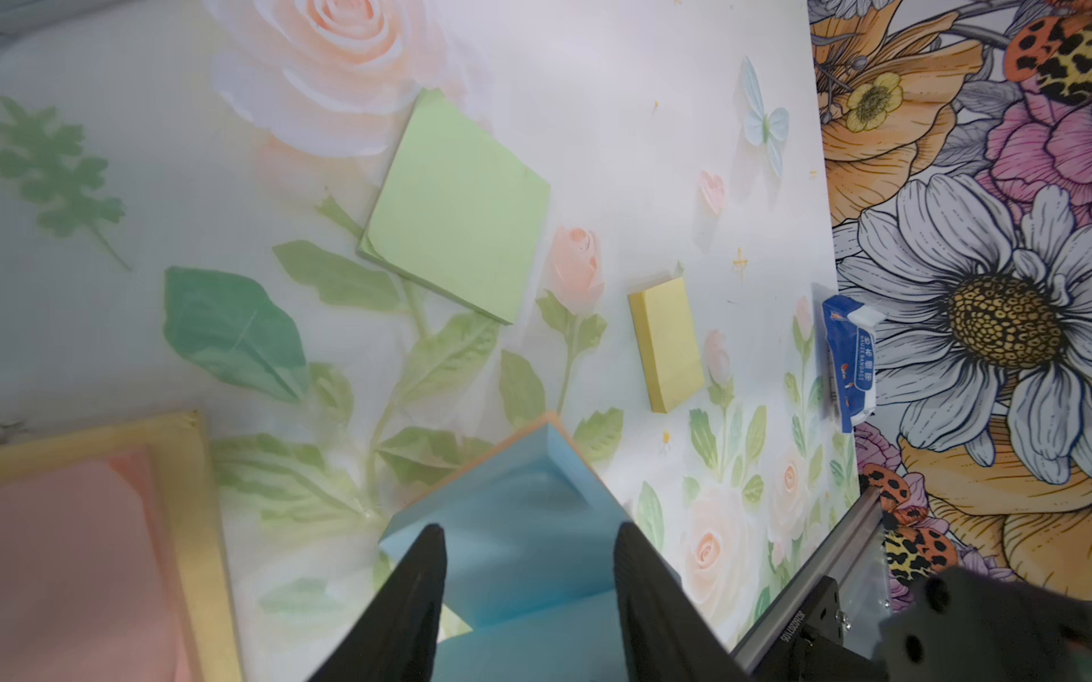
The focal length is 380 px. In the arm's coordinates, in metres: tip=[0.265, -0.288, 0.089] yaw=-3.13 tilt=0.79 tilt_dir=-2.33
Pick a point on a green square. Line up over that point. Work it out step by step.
Green square: pixel (460, 207)
Where the gripper would land: (420, 466)
Offset right in the picture ≈ 0.017 m
Offset up in the picture ≈ 0.112 m
Picture right, in the arm's axes = (cos(yaw), sin(yaw)) = (cos(-3.13), sin(-3.13)) = (-1.000, -0.012)
Picture up, in the arm's axes = (-sin(yaw), cos(yaw)) = (0.012, -1.000)
Move = offset right × picture right + offset up × picture up = 0.017 × (-1.000, -0.012) + 0.112 × (0.012, -1.000) = (-0.016, -0.112) m
Target = tip + move = (0.265, -0.288) + (-0.016, -0.112) = (0.249, -0.400) m
Length of the move = √((-0.016)² + (-0.112)²) = 0.113 m
Lined up to begin with (within 0.02 m)? 0.113 ≥ 0.02, so no
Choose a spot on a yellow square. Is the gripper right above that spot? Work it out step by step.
Yellow square: pixel (673, 370)
Where the gripper would land: (420, 466)
Offset right in the picture ≈ 0.171 m
Offset up in the picture ≈ 0.035 m
Picture right, in the arm's axes = (cos(yaw), sin(yaw)) = (cos(-3.13), sin(-3.13)) = (-1.000, -0.012)
Picture up, in the arm's axes = (-sin(yaw), cos(yaw)) = (0.012, -1.000)
Move = offset right × picture right + offset up × picture up = 0.171 × (-1.000, -0.012) + 0.035 × (0.012, -1.000) = (-0.171, -0.037) m
Target = tip + move = (0.265, -0.288) + (-0.171, -0.037) = (0.094, -0.325) m
Length of the move = √((-0.171)² + (-0.037)²) = 0.175 m
Lined up (within 0.02 m)? 0.175 ≥ 0.02, so no
